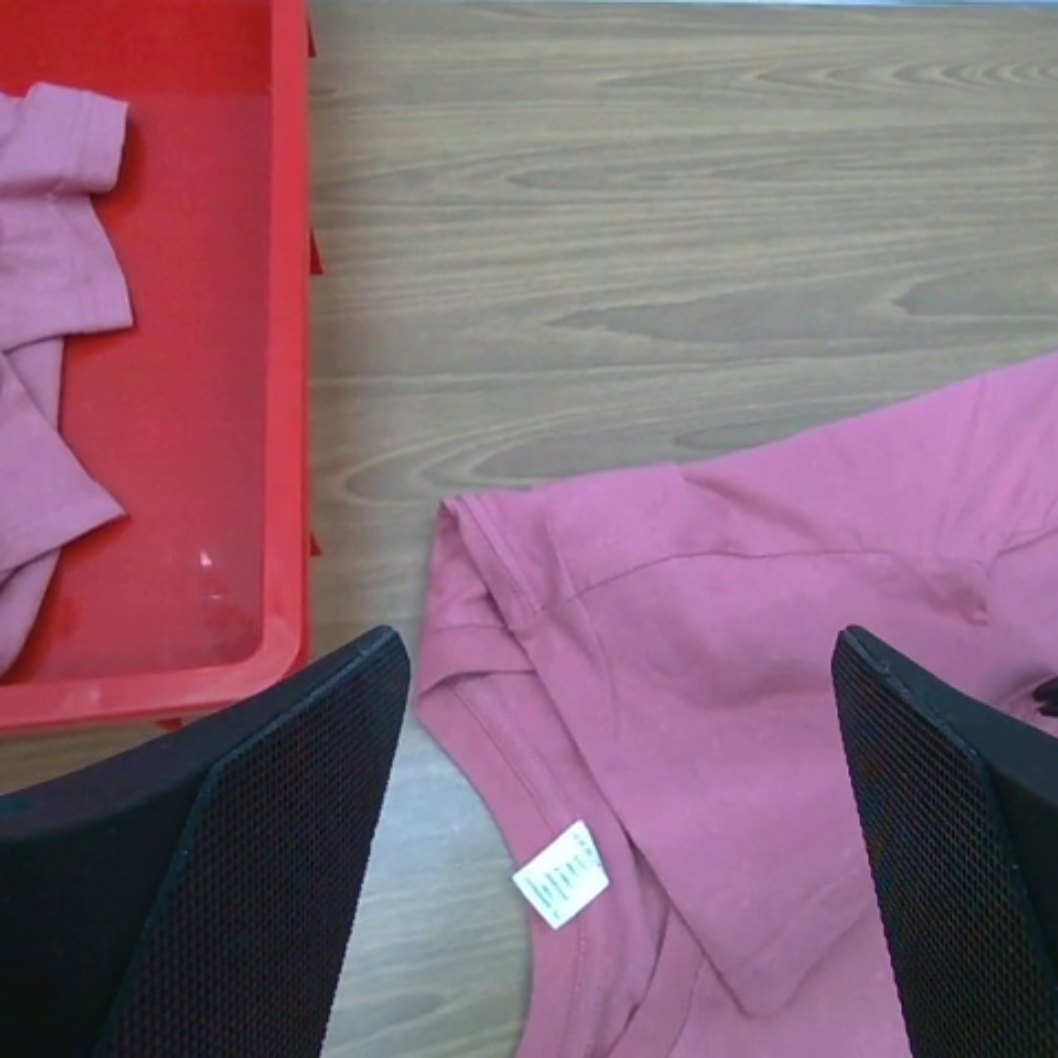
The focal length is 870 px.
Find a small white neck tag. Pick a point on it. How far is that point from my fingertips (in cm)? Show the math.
Where the fingertips would meet: pixel (614, 648), depth ≈ 14.9 cm
Small white neck tag: pixel (563, 878), depth ≈ 32.8 cm
Forward = object depth - fingertip depth = 32.8 - 14.9 = 17.9 cm
Right of the fingertips ≈ -2.7 cm
Down from the fingertips ≈ 11.0 cm
Total distance = √(forward² + right² + down²) = √(17.9² + (-2.7)² + 11.0²) = 21.2 cm
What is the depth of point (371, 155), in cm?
45.3
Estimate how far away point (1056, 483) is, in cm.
43.6
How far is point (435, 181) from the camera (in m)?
0.453
